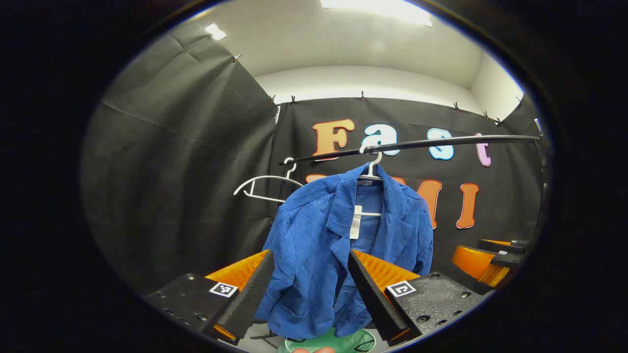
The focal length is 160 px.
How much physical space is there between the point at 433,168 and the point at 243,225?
1095 millimetres

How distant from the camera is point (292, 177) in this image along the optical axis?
0.928 metres

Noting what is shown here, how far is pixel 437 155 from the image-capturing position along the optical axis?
0.655 meters

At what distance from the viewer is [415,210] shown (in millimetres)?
317

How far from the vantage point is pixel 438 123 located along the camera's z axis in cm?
70.9

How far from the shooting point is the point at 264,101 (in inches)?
39.00

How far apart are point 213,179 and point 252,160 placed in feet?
1.060

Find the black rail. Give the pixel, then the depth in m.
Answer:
[417,144], 0.278 m

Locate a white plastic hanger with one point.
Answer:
(371, 166)

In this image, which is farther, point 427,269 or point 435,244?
point 435,244

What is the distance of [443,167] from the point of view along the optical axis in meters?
0.627

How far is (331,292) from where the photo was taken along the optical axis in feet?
0.906

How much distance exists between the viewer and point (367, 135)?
867mm

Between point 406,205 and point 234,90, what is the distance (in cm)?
98.1

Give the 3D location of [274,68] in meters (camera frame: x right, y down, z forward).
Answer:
(-0.568, -1.820, 1.685)

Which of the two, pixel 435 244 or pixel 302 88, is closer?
pixel 435 244

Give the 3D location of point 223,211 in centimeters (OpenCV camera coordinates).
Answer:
(-43.2, 17.7, 65.3)

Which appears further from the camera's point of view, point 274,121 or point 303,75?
point 303,75

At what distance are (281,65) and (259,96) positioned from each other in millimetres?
1362
